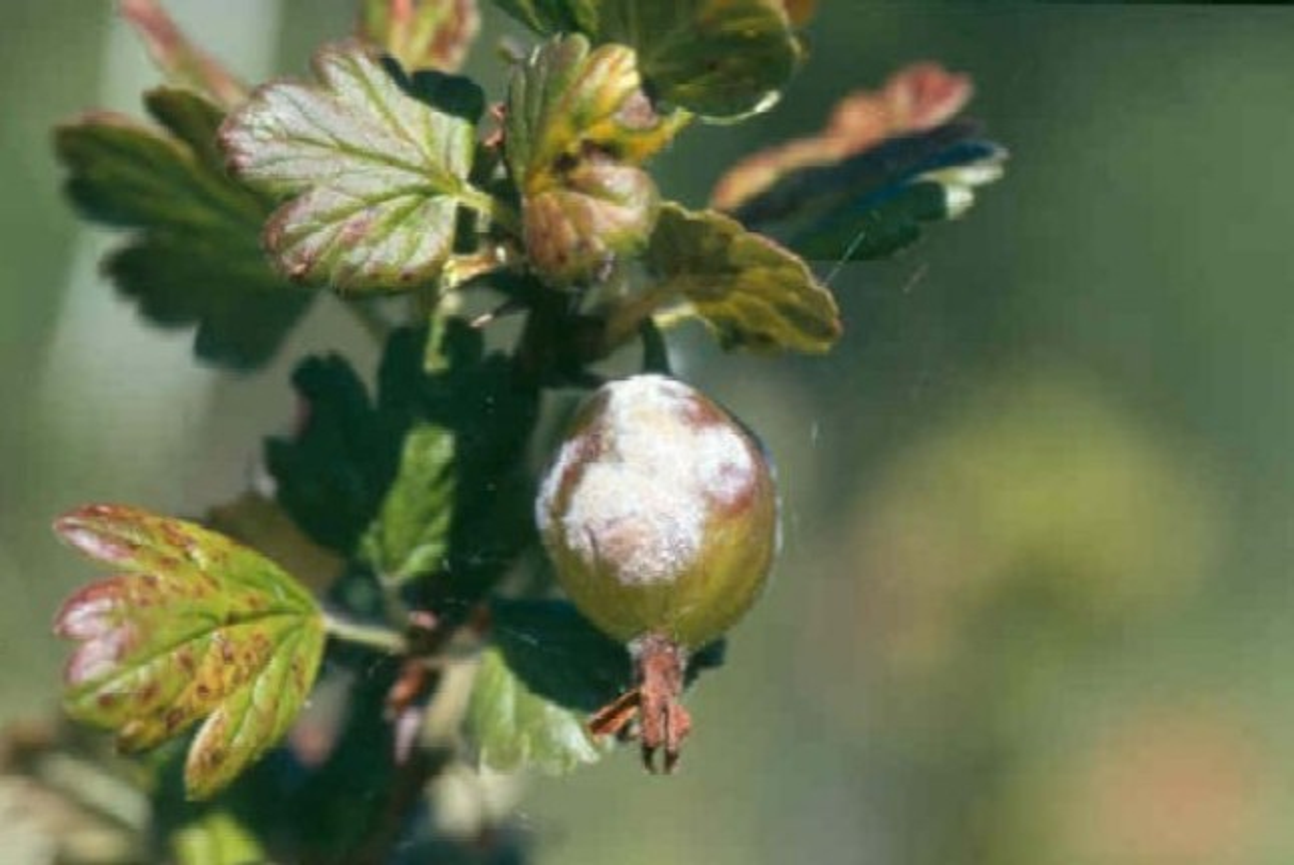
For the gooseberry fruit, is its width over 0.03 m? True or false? false
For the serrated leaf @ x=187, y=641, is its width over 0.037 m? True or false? false
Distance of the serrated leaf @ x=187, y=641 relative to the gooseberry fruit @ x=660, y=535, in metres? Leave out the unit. 0.031
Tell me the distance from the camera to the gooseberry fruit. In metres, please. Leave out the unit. 0.259
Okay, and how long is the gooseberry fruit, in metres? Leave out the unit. 0.025
